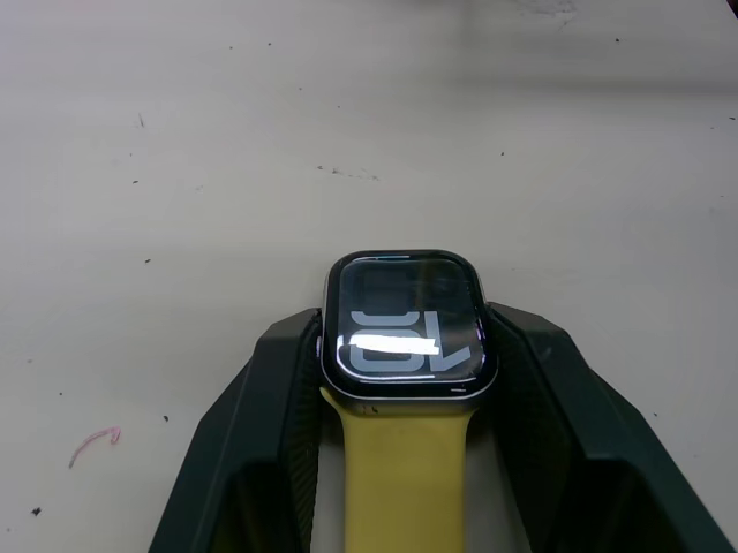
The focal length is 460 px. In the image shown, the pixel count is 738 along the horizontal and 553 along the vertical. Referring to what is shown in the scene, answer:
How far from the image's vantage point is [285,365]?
2.94 inches

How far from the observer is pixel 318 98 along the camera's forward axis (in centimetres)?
15.6

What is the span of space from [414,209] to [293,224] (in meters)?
0.03

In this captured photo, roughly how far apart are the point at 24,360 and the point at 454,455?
0.10 meters

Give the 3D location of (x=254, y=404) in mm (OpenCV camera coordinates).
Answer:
(-16, 19, 65)

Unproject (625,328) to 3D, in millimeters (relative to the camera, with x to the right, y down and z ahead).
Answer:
(62, 13, 104)

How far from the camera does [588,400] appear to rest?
0.205 feet

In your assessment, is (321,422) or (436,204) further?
(436,204)

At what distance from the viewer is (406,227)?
12.3cm

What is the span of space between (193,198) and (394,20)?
114mm

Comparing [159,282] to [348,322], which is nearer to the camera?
[348,322]

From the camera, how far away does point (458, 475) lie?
7.6 cm

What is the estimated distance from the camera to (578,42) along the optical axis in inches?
6.61

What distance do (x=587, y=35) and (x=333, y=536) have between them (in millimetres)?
190

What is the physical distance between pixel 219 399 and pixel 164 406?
0.04 m

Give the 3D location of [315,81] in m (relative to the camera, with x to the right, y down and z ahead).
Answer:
(-0.017, -0.070, 0.161)

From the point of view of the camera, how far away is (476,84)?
0.16 m

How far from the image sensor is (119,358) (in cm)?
10.5

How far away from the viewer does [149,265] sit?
119 mm

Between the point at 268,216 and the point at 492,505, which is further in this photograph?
the point at 268,216

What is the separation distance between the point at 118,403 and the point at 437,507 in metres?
0.07
